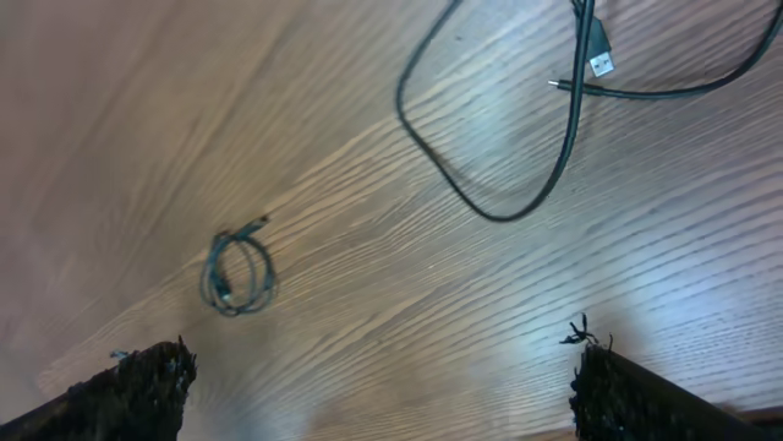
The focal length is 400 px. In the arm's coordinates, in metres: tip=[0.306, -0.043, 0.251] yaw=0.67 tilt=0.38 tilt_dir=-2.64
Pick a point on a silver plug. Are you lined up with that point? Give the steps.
Silver plug: at (600, 64)
Where the gripper would land: (506, 155)
Gap right in the picture ≈ 0.056 m
Gap up in the picture ≈ 0.069 m
Picture right, in the arm's axes = (cos(yaw), sin(yaw)) = (cos(0.67), sin(0.67)) = (0.784, 0.621)
Picture up, in the arm's axes = (-sin(yaw), cos(yaw)) = (-0.621, 0.784)
Move = gap right × picture right + gap up × picture up = 0.056 × (0.784, 0.621) + 0.069 × (-0.621, 0.784) = (0.001, 0.089) m
Goal = tip + move = (0.306, -0.043) + (0.001, 0.089) = (0.307, 0.046) m
Length of the move = √(0.001² + 0.089²) = 0.089 m
Lined up (within 0.02 m)? 0.089 ≥ 0.02, so no
